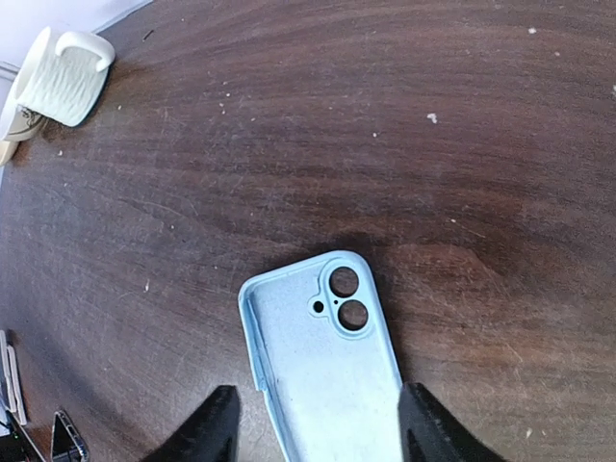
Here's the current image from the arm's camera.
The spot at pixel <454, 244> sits 14.6 centimeters from the camera.
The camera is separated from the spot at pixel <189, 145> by 21.9 centimeters.
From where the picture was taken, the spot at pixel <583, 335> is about 11.5 centimeters away.
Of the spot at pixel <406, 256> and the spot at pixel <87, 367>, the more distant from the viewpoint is the spot at pixel <87, 367>.
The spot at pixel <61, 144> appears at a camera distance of 32.1 centimeters.
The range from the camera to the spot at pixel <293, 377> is 16.5 centimeters.
